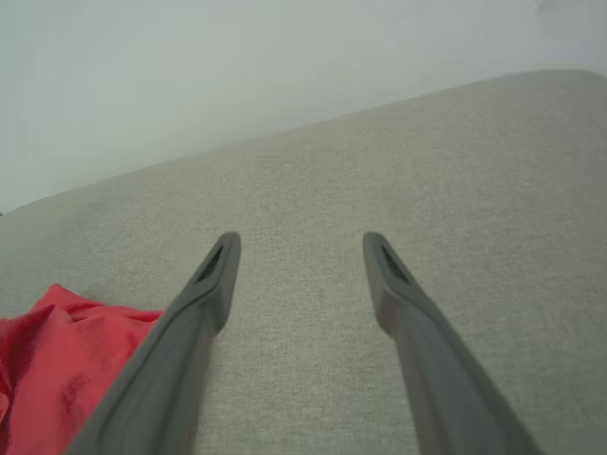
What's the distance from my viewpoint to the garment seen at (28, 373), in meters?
0.218
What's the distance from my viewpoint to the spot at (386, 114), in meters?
0.401
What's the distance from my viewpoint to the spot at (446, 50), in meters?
0.517
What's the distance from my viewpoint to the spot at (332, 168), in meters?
0.342
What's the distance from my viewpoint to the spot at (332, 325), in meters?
0.222
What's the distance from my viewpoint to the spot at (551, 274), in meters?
0.205
